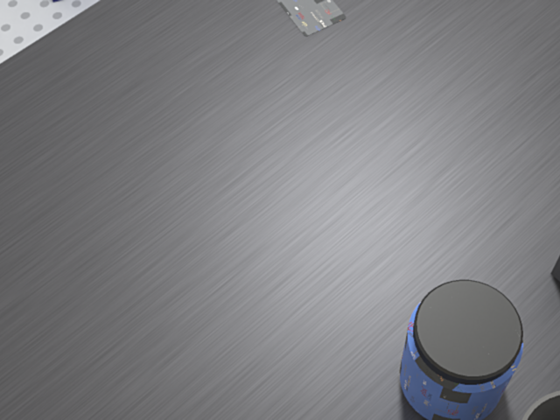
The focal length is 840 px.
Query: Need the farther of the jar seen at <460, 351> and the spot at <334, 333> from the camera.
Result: The spot at <334, 333> is deeper.
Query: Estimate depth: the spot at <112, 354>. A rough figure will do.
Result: Depth: 75 cm.
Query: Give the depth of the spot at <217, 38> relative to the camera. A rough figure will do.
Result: The camera is 93 cm from the spot at <217, 38>.
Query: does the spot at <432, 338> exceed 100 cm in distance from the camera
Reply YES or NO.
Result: NO
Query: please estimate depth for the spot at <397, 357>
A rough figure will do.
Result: I'd say 73 cm.
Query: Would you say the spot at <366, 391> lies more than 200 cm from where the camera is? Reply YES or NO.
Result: NO
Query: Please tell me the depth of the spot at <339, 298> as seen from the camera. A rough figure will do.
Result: Its depth is about 76 cm.
